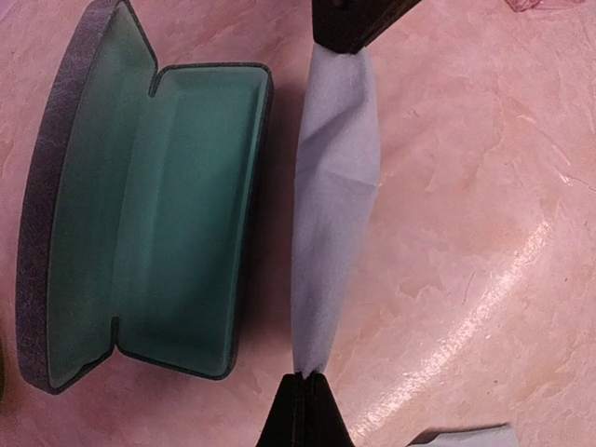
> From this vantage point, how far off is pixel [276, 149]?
170 millimetres.
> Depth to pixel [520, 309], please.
153 millimetres.
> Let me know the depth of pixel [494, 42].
168 millimetres.
